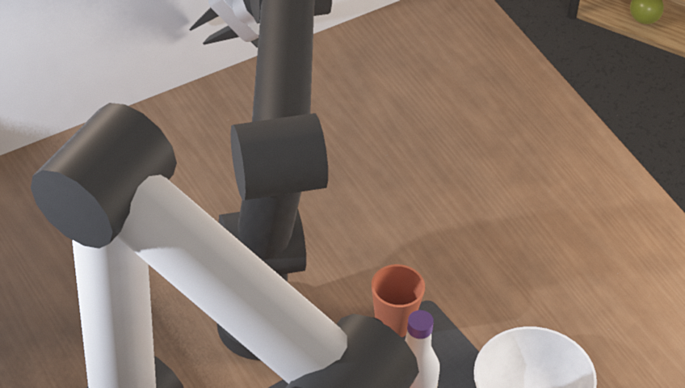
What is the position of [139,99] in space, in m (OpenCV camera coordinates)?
(-0.294, -0.136, 2.806)

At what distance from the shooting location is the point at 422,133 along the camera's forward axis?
2793mm

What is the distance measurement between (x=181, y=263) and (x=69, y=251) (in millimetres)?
708

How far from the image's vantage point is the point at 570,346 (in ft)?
8.259

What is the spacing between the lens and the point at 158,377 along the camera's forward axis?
2.268 meters

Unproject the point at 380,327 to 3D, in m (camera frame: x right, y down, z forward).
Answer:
(0.040, 0.138, 1.999)

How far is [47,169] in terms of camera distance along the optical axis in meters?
1.915

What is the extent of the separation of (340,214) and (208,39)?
31.1cm

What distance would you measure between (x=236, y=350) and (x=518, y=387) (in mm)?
368

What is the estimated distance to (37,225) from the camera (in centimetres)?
265.1

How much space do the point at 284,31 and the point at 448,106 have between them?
1.779ft

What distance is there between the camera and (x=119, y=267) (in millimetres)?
2025

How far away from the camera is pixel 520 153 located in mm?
2777

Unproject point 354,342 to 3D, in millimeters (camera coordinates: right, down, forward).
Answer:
(12, 152, 1986)

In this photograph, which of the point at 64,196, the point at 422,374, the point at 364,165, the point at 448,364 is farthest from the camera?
the point at 364,165

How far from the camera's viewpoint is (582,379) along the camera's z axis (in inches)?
98.46

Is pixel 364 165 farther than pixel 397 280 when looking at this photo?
Yes

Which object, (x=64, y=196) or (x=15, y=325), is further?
(x=15, y=325)

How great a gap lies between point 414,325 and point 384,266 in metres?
0.355

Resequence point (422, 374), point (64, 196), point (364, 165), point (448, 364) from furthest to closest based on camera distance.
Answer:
1. point (364, 165)
2. point (448, 364)
3. point (422, 374)
4. point (64, 196)

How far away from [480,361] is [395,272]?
16.2 cm

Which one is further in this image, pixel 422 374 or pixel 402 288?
pixel 402 288

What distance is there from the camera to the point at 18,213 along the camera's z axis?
2.663 meters
